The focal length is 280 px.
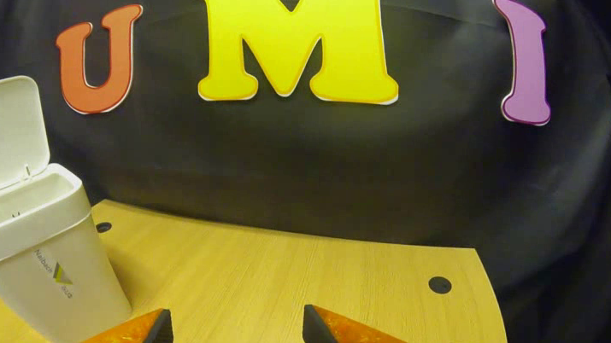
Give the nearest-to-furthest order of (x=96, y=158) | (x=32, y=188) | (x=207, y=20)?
(x=32, y=188)
(x=207, y=20)
(x=96, y=158)

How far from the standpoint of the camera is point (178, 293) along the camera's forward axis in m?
0.406

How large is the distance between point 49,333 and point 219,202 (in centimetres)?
46.4

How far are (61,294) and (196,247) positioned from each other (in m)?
0.335

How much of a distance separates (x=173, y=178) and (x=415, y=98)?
1.744ft

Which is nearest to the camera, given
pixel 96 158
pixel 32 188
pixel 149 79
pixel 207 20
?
pixel 32 188

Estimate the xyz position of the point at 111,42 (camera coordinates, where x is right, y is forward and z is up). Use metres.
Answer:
(-0.427, 0.458, 0.369)

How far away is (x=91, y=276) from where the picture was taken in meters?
0.252

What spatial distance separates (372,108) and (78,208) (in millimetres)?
458

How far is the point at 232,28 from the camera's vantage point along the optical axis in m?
0.415

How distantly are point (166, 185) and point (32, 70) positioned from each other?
69.2cm

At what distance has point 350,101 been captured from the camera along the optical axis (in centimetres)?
44.1

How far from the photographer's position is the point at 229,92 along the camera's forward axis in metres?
0.464

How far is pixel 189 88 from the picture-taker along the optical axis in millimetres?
473

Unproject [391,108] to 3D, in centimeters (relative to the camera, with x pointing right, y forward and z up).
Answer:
(14.9, 43.6, 11.9)

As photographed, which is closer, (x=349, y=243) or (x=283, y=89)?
(x=283, y=89)

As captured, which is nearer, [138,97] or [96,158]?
[138,97]

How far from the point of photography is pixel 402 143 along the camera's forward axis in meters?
0.460

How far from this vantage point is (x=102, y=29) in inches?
17.64

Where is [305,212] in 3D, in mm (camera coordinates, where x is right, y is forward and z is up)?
(2, 564, -95)

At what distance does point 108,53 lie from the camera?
0.468 m

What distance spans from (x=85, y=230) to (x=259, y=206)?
14.53 inches

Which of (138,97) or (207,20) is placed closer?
(207,20)
